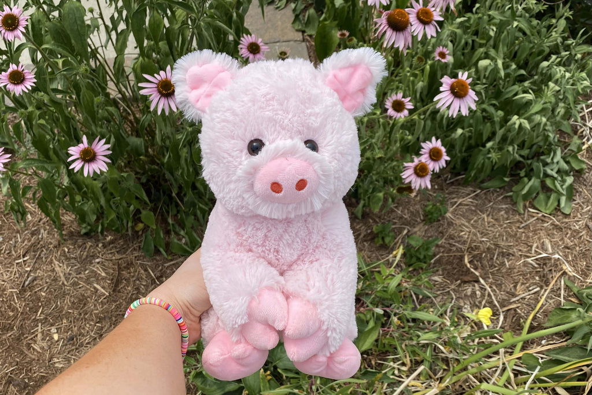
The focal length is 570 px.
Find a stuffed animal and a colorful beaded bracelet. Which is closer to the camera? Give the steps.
Stuffed animal: at (278, 206), depth ≈ 49.3 cm
Colorful beaded bracelet: at (171, 312), depth ≈ 59.8 cm
Depths: 49.3 < 59.8
Closer to the camera: stuffed animal
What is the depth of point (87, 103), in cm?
72.5
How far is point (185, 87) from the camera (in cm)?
52.4
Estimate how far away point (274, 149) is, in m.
0.473
